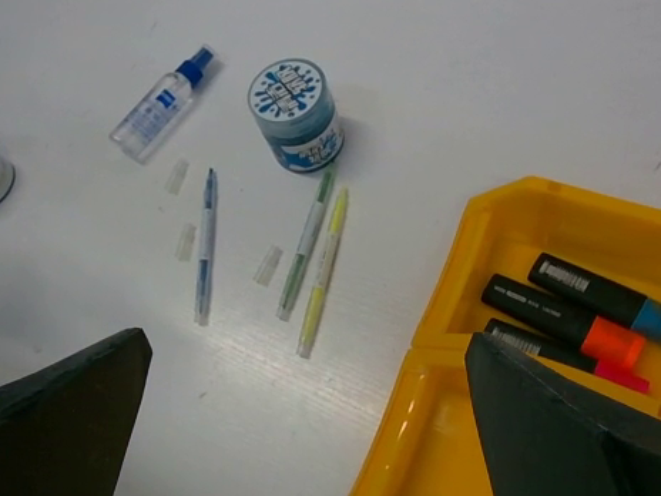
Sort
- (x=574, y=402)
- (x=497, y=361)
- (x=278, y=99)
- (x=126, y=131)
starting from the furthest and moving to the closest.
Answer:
(x=126, y=131), (x=278, y=99), (x=497, y=361), (x=574, y=402)

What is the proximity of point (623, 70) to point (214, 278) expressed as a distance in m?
0.38

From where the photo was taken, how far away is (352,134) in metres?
0.49

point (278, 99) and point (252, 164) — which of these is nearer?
point (278, 99)

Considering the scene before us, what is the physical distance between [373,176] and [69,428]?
15.22 inches

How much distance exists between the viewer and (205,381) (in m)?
0.42

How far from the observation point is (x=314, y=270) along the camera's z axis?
44.5 centimetres

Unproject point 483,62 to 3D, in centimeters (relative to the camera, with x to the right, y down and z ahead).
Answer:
(13.4, -16.2, 49.5)

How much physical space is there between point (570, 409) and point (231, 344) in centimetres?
36.6

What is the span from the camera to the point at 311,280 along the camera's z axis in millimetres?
442

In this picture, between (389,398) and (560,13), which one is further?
(560,13)

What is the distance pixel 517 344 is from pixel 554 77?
237mm

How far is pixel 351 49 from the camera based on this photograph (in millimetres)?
534

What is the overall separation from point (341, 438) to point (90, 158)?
0.37 m

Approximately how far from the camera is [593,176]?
1.403ft

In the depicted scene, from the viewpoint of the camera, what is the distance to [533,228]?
39.0 centimetres

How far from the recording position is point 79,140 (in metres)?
0.56

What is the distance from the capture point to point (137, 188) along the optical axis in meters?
0.52

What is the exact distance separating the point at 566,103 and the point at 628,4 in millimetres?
115

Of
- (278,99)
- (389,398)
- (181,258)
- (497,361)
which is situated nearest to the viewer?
(497,361)

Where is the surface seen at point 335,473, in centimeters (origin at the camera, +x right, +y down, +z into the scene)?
(0.3, 15.5, 37.6)

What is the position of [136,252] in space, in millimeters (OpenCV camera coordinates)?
(-171, 5, 490)

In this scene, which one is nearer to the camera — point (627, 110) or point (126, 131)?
point (627, 110)
